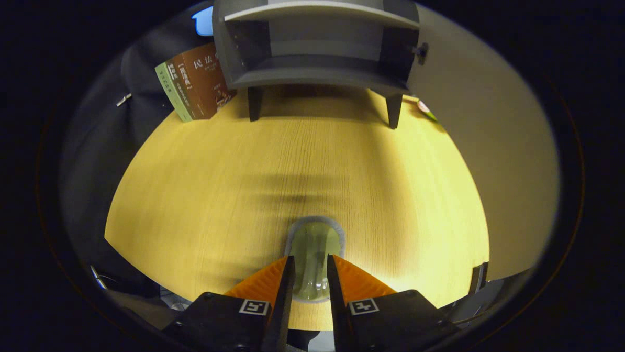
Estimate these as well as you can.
distance from the grey cabinet at (313, 75) to point (282, 274)? -> They're about 226 millimetres apart.
what depth is the grey cabinet at (313, 75) at -> 169 millimetres from the camera.
Need depth of the wooden table at (209, 190) from the camera. -> Maybe 174 millimetres.
What is the true 3D distance from point (359, 116) to the wooden table at (209, 190)? -> Roughly 236 millimetres.
Depth estimate for point (345, 145), please. -> Around 211 millimetres.
Check whether the distance from the camera to point (359, 116) exceeds 130 millimetres. Answer yes or no. -> yes
Distance between point (402, 80) and point (309, 97) please -> It comes to 156 millimetres.
what depth is point (402, 80) at -> It's 169 millimetres away.
